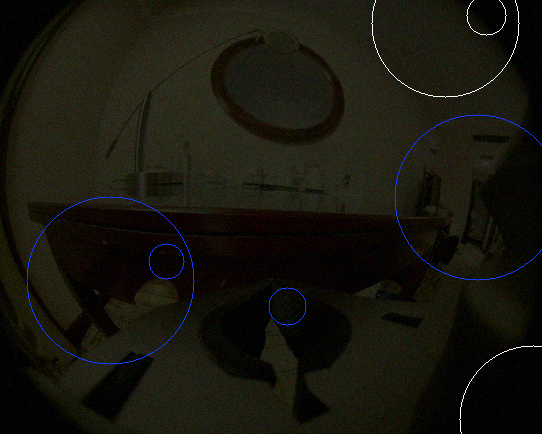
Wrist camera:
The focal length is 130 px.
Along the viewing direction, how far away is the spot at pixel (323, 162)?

66.5 centimetres

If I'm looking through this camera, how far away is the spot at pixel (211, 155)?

55.3 centimetres

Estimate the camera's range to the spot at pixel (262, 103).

52.7 centimetres

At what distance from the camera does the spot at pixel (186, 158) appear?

52.9 centimetres

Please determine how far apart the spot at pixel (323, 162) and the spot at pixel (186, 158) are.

72.2 centimetres

